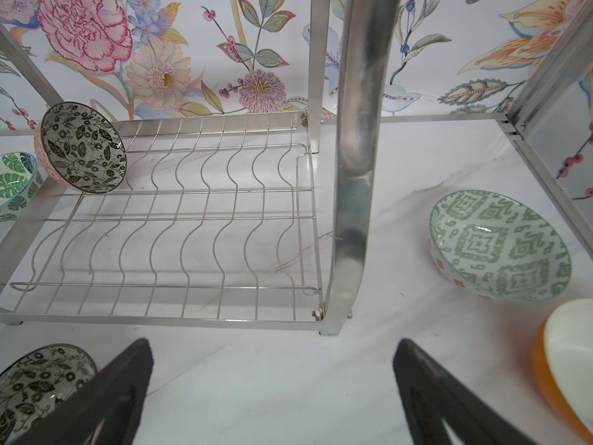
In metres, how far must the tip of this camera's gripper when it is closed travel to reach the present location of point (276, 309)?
0.199

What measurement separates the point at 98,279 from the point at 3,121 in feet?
1.718

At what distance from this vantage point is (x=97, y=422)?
65mm

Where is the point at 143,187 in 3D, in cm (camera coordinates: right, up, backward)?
(-25.0, 5.3, -37.9)

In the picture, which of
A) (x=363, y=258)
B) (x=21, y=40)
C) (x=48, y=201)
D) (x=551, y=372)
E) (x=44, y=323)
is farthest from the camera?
(x=21, y=40)

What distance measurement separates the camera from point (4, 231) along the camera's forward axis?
340 millimetres

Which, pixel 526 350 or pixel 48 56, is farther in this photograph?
pixel 48 56

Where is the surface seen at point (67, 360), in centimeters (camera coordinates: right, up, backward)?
(-21.2, -12.0, -21.3)

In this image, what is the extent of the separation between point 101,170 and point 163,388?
0.302 metres

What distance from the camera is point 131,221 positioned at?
0.344m

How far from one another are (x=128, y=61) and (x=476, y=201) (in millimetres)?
575

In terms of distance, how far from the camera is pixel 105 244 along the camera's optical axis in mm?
325

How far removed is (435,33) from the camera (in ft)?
1.344

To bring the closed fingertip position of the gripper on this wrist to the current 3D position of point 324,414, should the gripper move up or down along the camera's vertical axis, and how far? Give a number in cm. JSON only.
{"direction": "down", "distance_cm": 12.0}

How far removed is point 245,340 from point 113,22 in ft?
1.632

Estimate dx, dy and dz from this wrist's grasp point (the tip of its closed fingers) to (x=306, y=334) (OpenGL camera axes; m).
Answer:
(0.018, -0.066, -0.181)

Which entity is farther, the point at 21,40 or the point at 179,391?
the point at 21,40

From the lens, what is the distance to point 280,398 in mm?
248

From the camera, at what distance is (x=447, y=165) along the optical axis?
40.9 cm

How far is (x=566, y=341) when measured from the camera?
0.833 ft

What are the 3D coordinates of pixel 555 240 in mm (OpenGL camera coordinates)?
(258, -16, -279)

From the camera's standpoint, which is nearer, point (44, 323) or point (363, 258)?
point (363, 258)

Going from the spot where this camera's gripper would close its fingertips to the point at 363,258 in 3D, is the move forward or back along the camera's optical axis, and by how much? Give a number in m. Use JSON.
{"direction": "forward", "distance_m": 0.070}

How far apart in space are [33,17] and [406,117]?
0.670 metres

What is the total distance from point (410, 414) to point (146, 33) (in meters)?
0.541

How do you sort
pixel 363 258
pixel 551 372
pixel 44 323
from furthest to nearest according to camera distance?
1. pixel 44 323
2. pixel 551 372
3. pixel 363 258

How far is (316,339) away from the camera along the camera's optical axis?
0.275m
